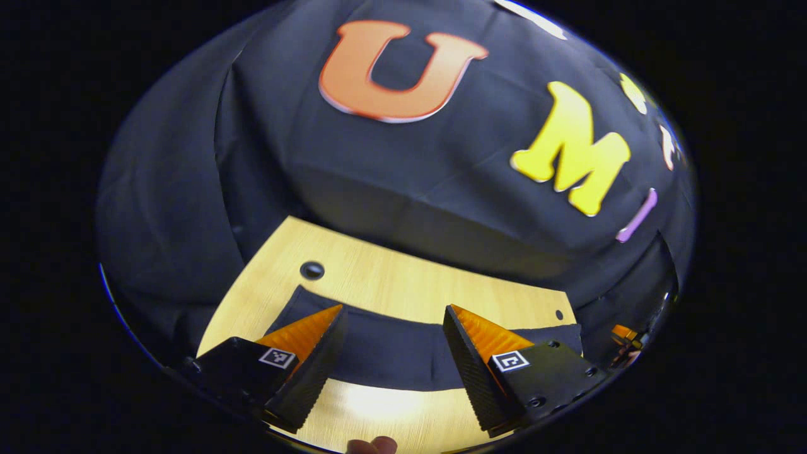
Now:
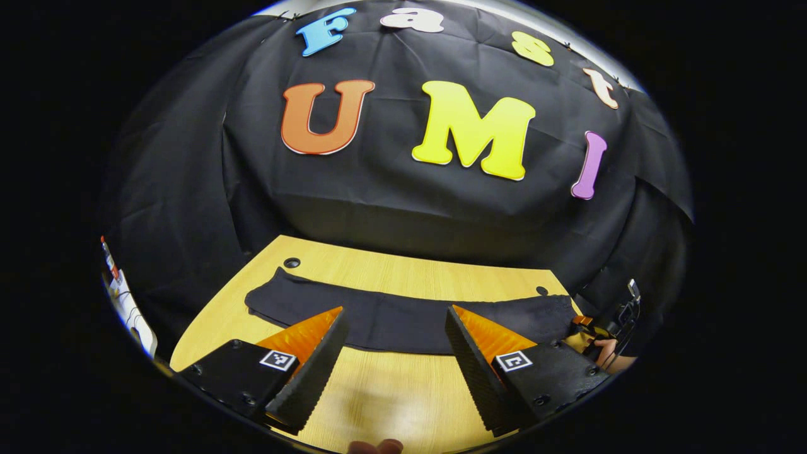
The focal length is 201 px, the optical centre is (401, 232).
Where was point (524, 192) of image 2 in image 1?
[587, 229]
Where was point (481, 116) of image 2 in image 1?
[592, 143]
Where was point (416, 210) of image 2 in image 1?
[487, 224]
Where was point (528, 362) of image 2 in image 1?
on the gripper
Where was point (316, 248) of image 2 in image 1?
[342, 242]
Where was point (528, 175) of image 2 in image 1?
[598, 214]
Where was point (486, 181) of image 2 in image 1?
[565, 211]
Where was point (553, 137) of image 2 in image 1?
[629, 183]
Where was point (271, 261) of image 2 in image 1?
[280, 263]
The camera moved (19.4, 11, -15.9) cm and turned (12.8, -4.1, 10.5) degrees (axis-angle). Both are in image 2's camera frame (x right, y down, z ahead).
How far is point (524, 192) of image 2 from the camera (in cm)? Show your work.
Same point in image 1: (587, 229)
Lens distortion: too large to triangulate
Depth by eye ≈ 52.1 cm
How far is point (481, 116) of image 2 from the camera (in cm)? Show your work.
Same point in image 1: (592, 143)
Lens distortion: too large to triangulate
Depth by eye ≈ 44.5 cm
